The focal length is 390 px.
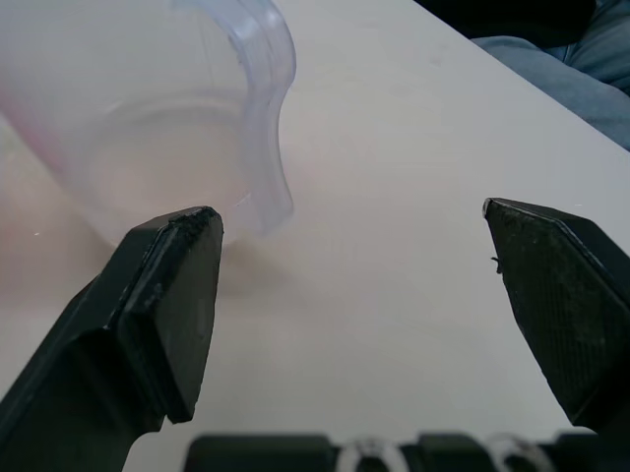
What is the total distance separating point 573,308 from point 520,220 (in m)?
0.023

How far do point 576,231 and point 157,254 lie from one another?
74mm

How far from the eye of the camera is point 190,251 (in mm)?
72

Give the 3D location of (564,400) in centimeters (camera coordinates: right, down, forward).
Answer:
(4.4, 3.0, 6.7)

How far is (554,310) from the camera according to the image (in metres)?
0.070

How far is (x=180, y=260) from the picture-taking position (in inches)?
2.66

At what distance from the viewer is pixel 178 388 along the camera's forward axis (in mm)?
65

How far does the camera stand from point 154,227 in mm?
71

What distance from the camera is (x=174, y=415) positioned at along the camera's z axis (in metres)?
0.069

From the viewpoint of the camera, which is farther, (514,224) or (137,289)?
(514,224)

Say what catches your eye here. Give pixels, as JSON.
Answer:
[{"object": "cup", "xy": [178, 118]}]

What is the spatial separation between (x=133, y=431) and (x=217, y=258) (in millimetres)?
42

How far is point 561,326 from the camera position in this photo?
0.225 feet

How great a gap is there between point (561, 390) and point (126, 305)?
75 mm

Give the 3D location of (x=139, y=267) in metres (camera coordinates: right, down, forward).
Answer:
(-0.028, 0.006, 0.062)

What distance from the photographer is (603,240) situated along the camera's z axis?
0.219 ft
